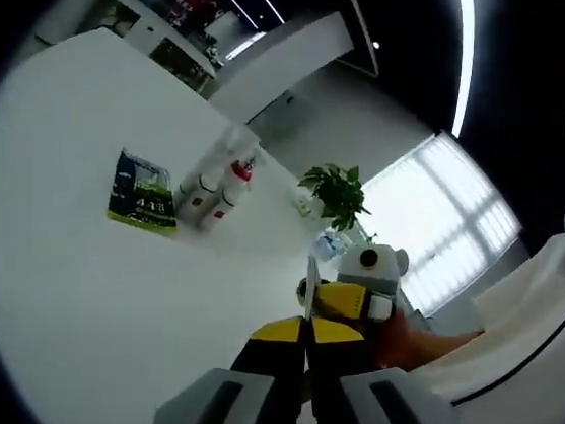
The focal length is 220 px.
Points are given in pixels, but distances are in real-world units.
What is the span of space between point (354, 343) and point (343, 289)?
0.076 meters

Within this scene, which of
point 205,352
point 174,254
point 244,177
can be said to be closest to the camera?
point 205,352

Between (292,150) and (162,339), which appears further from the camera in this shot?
(292,150)

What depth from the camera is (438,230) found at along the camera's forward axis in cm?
194.1

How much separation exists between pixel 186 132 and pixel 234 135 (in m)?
0.360

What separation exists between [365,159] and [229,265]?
2.577 meters

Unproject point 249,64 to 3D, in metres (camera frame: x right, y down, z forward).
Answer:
(-0.457, -1.813, 2.168)

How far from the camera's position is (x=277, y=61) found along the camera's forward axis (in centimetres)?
225.1

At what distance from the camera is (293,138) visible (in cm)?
315.4

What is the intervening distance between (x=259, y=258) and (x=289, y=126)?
3.143 m

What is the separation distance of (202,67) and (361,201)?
211.5cm

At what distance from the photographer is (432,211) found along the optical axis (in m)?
2.034

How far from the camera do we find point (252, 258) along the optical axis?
464mm

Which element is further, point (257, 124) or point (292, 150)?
point (257, 124)

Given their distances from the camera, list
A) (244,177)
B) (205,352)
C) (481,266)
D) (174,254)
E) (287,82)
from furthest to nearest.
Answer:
(287,82) → (481,266) → (244,177) → (174,254) → (205,352)

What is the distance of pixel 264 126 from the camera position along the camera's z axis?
3503mm

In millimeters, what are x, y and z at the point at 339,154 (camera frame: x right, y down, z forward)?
(751, -775, 2740)

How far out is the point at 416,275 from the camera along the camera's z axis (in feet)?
6.375

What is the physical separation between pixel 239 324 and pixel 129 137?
40.6 cm

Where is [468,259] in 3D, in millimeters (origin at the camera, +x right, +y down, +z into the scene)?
(2036, 509, 1666)

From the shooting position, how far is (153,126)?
0.431m

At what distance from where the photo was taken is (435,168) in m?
2.120

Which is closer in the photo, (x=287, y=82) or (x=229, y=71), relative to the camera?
(x=229, y=71)
